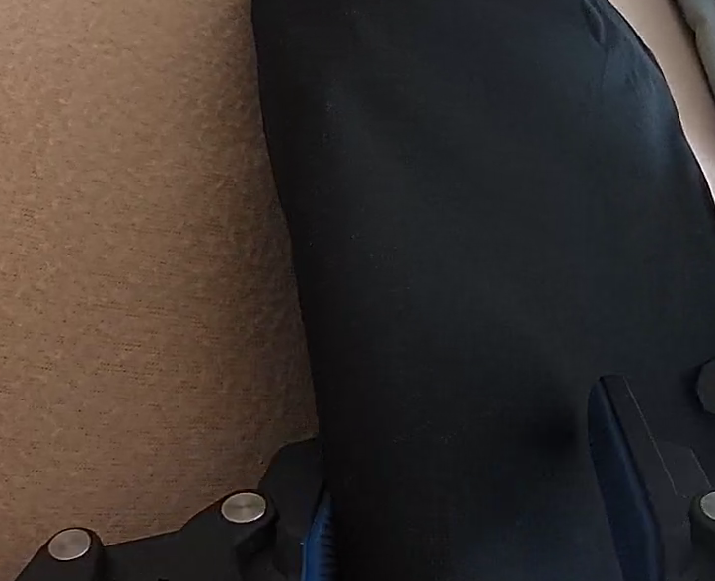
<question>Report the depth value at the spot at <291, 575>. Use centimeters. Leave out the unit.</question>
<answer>7.5</answer>
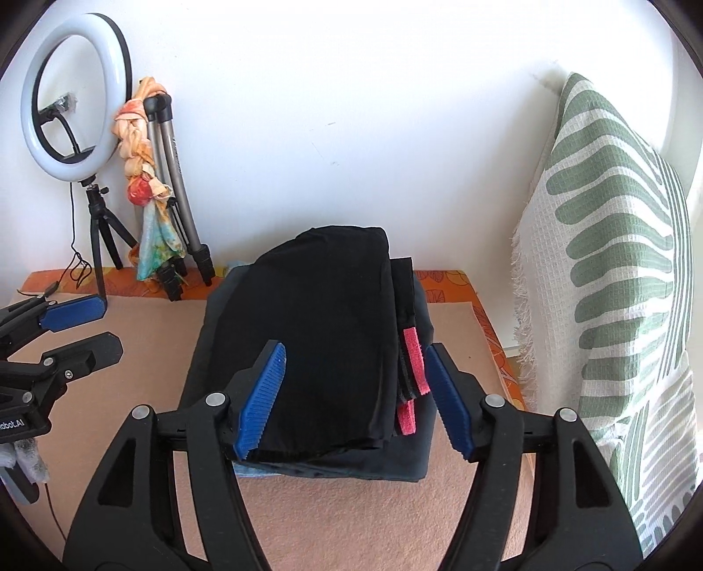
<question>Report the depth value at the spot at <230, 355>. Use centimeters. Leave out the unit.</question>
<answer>21.6</answer>
